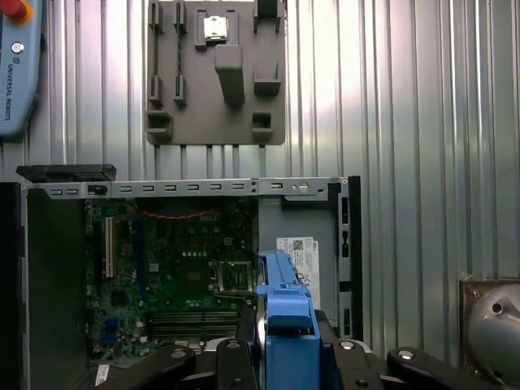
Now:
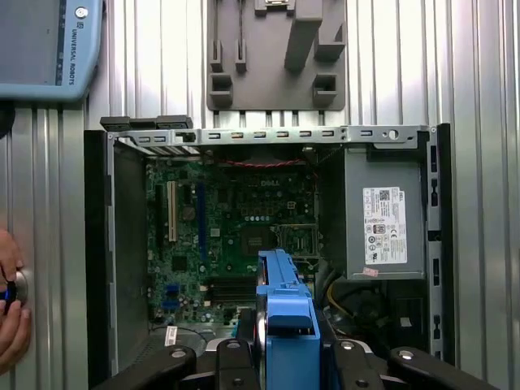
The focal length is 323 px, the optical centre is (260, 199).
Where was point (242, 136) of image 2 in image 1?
[153, 189]
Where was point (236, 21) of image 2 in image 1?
[176, 56]
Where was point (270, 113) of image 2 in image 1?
[211, 147]
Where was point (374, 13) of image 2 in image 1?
[316, 47]
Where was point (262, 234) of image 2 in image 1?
[199, 269]
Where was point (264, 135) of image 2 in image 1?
[174, 188]
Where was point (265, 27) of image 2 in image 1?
[205, 61]
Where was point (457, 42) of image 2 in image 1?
[397, 77]
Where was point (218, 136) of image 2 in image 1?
[129, 188]
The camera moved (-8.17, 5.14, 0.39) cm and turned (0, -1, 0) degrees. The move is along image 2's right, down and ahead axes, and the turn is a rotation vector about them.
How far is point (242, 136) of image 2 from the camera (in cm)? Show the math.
Same point in image 1: (153, 189)
Lens distortion: small
Corrected for the turn = (153, 189) rotated by (0, 1, 0) degrees = (159, 189)
Parallax in x = 159 - 242 = -83 px
Pixels from centre = 159 - 260 = -101 px
Depth = (focal length * move right - pixels from centre * move ahead) / parallax = (323 * (-8.17) - (-101) * 0.39) / (-83) = (-2638.91 - (-39.39)) / (-83) = -2599.52 / (-83) = 31.3 cm
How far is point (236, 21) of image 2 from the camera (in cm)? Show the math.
Same point in image 1: (176, 56)
Lens distortion: small
Corrected for the turn = (176, 56) rotated by (0, 1, 0) degrees = (182, 57)
Parallax in x = 182 - 236 = -54 px
Pixels from centre = 182 - 260 = -78 px
Depth = (focal length * move right - pixels from centre * move ahead) / parallax = (323 * (-8.17) - (-78) * 0.39) / (-54) = (-2638.91 - (-30.42)) / (-54) = -2608.49 / (-54) = 48.3 cm
